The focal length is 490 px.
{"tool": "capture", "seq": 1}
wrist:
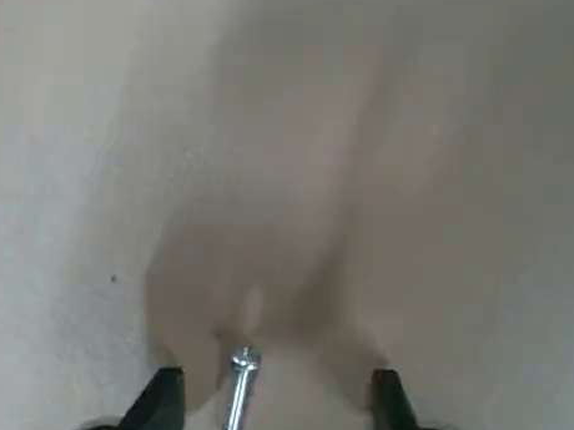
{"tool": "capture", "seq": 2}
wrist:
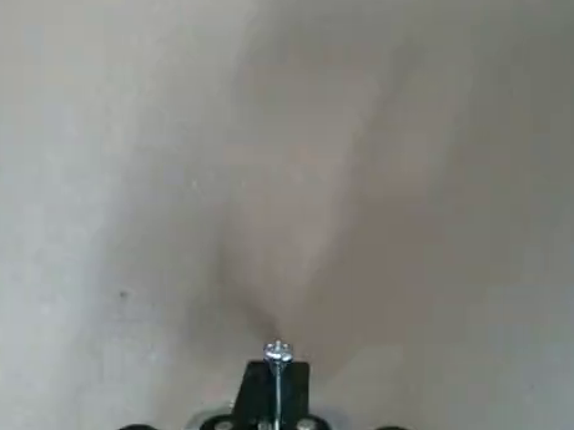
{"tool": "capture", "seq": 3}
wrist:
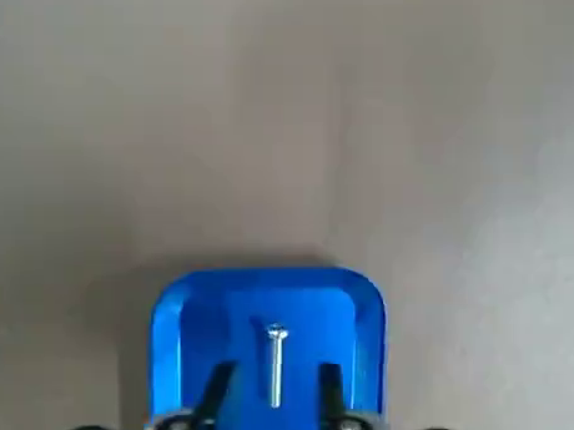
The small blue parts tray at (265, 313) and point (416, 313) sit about 6.5 centimetres from each other.
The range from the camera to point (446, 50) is 18.8 centimetres.
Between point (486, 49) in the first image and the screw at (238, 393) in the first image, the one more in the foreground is point (486, 49) in the first image.
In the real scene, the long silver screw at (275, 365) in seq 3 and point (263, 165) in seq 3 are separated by 7.4 centimetres, point to point.
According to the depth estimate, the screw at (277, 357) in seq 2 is 15.5 centimetres from the camera.
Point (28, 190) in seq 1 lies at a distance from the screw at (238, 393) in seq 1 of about 8.9 centimetres.
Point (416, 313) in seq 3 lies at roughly 19.6 centimetres from the camera.
